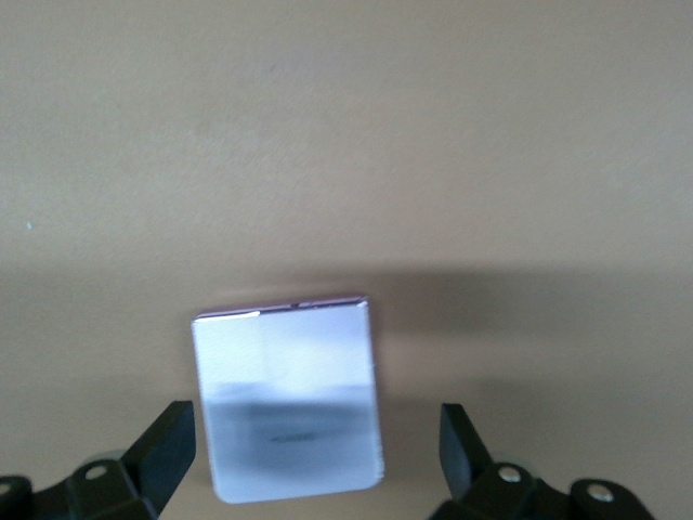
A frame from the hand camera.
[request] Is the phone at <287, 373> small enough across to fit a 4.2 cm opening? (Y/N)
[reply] N
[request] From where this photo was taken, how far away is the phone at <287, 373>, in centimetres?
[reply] 17.1
